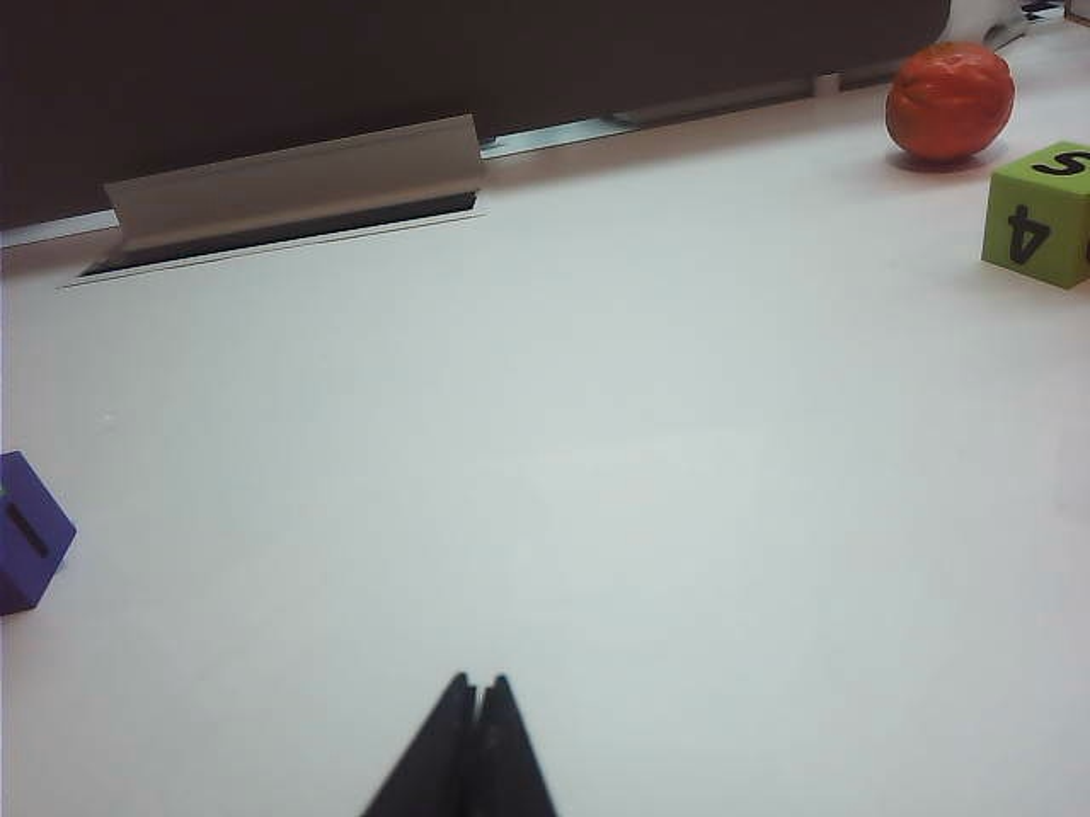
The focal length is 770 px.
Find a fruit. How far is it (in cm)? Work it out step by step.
Location: (951, 94)
Edges: (950, 43), (950, 160)
Size in the image = 160 − 43 = 117 px
Physical size ≈ 7.3 cm
Distance from the camera = focal length × physical size ÷ size in the image = 770 × 7.3 ÷ 117 = 48.0 cm
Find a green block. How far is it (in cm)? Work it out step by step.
Location: (1039, 196)
Edges: (1036, 152), (1036, 278)
Size in the image = 278 − 152 = 126 px
Physical size ≈ 6.5 cm
Distance from the camera = focal length × physical size ÷ size in the image = 770 × 6.5 ÷ 126 = 39.7 cm
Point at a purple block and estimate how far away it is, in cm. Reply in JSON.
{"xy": [36, 528], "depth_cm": 35.0}
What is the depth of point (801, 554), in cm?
27.8
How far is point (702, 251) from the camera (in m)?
0.497
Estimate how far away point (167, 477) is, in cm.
40.1
